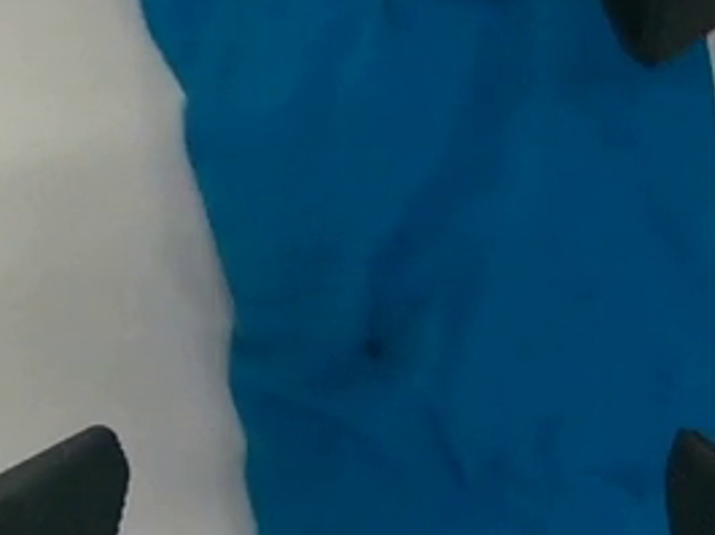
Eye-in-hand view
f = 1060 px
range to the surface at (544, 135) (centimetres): 35.0
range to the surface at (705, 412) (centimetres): 37.8
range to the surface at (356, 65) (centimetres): 32.6
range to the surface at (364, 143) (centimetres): 32.7
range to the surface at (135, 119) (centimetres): 31.5
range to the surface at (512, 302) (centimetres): 34.8
